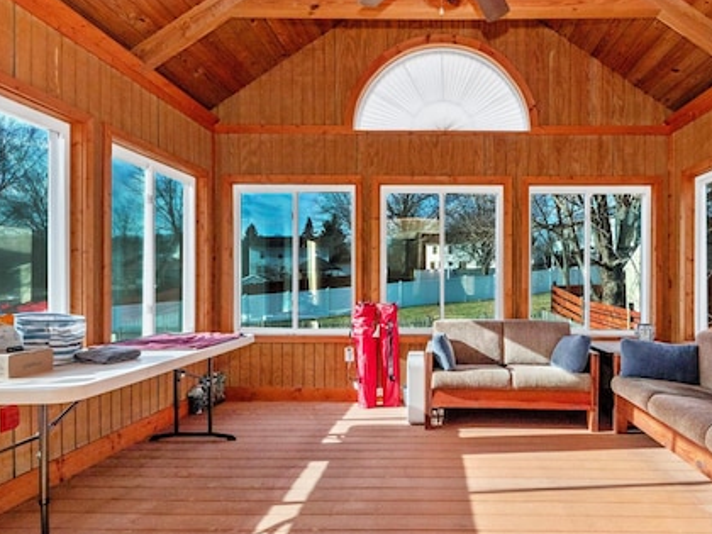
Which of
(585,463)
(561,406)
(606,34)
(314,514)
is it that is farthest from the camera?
(606,34)

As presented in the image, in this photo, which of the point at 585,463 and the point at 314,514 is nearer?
the point at 314,514

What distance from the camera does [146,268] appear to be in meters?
5.13

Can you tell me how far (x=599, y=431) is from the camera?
445 cm

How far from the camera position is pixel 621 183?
5.79 metres

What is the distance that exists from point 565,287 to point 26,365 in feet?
16.1

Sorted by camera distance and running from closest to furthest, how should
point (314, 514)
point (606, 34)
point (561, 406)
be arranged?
1. point (314, 514)
2. point (561, 406)
3. point (606, 34)

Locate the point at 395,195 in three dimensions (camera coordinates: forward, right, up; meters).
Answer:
(6.16, 0.46, 0.77)

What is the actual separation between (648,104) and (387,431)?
441 cm

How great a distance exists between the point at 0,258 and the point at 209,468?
5.93 feet

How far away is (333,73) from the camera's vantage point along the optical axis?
20.6 ft

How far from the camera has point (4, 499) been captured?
3.32m

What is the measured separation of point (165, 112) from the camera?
17.5 feet

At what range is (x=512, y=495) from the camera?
10.3 feet

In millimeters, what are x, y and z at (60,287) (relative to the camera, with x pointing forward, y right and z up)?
(4041, -1956, -145)

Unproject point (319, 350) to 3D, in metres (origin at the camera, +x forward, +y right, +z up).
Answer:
(6.13, -0.37, -0.90)

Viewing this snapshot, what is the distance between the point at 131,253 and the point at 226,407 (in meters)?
1.88

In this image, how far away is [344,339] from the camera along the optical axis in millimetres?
6091

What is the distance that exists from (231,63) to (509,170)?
302 cm

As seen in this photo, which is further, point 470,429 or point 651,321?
point 651,321

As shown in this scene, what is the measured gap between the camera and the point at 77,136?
414 cm

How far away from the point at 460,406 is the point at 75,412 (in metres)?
2.85

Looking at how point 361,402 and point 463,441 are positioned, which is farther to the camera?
point 361,402
